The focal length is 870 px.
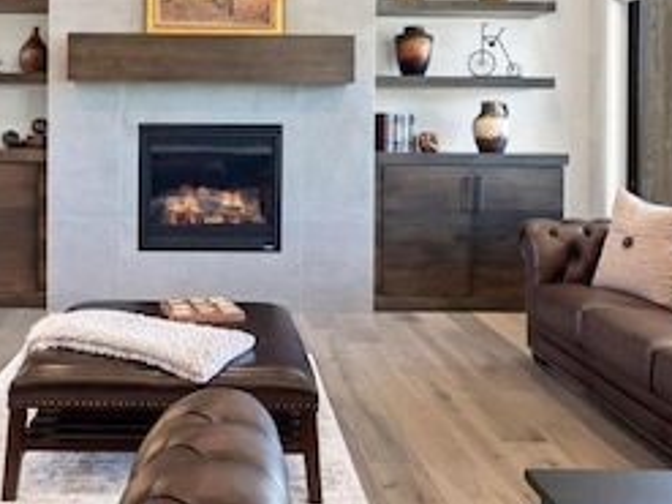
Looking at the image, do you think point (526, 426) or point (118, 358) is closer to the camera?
point (118, 358)

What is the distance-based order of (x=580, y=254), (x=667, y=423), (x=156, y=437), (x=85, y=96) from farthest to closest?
(x=85, y=96)
(x=580, y=254)
(x=667, y=423)
(x=156, y=437)

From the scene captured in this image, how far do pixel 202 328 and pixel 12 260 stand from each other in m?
2.97

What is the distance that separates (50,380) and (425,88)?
416 cm

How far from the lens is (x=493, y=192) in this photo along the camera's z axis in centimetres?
578

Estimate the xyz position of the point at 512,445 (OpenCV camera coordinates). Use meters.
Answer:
(0.62, 0.69, 3.39)

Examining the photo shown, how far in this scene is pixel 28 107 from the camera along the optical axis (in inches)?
228

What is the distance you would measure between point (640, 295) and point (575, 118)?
2686mm

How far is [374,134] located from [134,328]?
123 inches

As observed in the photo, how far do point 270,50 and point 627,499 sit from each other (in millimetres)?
4177

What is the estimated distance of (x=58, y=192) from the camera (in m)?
5.31

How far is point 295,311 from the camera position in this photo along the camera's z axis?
5.58 metres

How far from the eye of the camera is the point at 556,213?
5.84m

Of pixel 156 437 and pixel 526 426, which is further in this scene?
pixel 526 426

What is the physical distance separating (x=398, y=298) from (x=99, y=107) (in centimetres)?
227

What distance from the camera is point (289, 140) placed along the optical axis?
550 cm

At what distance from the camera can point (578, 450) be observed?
336cm

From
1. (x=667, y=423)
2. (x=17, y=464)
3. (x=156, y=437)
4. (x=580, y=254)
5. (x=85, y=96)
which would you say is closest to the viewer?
(x=156, y=437)

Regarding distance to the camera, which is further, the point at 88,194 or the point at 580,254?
the point at 88,194

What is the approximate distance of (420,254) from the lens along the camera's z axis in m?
5.78

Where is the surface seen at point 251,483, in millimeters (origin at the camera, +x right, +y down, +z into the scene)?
(-124, 320, 1261)

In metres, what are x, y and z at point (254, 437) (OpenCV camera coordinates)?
(-0.14, 0.30, 1.45)

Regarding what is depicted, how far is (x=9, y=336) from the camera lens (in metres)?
4.67
